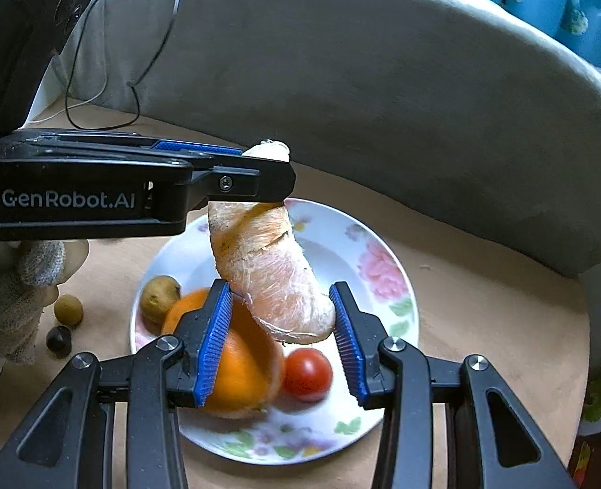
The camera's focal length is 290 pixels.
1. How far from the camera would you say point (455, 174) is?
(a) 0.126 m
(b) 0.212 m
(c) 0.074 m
b
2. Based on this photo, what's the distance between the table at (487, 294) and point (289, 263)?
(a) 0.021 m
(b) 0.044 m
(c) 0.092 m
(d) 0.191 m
d
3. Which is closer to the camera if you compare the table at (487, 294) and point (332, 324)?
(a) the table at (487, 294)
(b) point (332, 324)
b
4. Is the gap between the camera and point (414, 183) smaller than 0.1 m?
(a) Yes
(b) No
b
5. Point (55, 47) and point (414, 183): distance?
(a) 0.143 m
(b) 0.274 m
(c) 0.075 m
b
